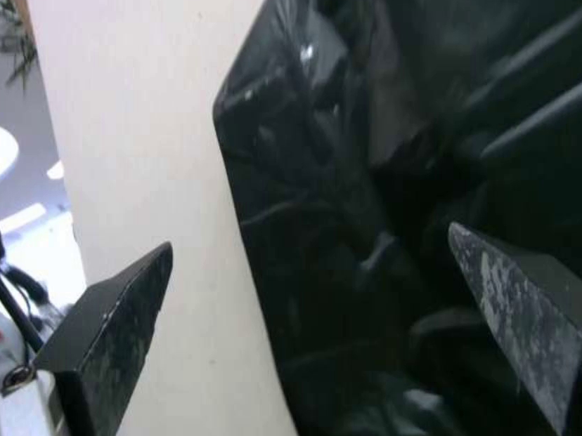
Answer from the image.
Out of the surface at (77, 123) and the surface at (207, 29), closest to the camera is the surface at (207, 29).
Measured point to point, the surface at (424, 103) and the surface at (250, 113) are 5.6 in apart.
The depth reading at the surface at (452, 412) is 9.5 in.
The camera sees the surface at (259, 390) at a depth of 15.3 in.
